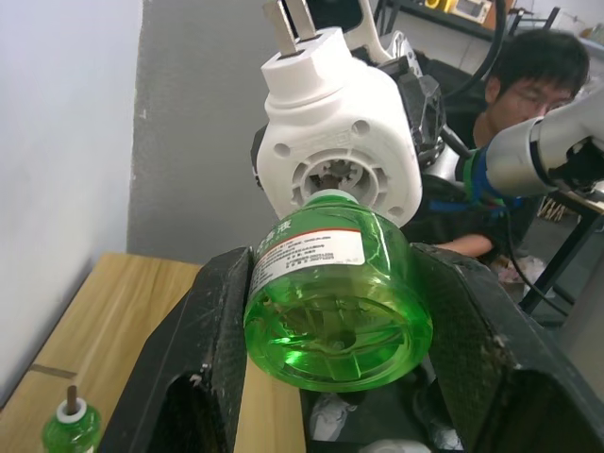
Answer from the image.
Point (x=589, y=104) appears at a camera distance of 26.1 centimeters.
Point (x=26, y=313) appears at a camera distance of 35.9 centimeters.
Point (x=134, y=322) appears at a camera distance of 45.9 centimeters.
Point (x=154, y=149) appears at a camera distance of 69.5 centimeters.
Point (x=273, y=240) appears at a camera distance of 9.0 centimeters.
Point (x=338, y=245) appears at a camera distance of 8.0 centimeters.
